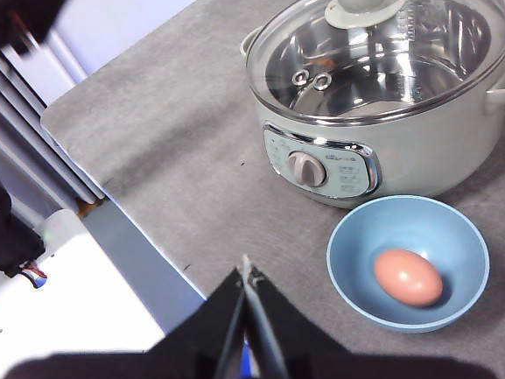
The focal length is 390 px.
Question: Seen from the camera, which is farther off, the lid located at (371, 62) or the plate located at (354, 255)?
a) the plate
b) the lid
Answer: b

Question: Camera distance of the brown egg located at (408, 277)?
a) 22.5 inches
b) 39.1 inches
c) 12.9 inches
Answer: c

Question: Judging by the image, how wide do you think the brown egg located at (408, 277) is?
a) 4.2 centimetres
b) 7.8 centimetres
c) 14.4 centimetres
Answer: a

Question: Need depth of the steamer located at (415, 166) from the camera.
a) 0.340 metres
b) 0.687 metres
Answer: a

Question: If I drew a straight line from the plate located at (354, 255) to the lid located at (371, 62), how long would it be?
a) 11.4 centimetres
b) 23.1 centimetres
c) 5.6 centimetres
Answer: b

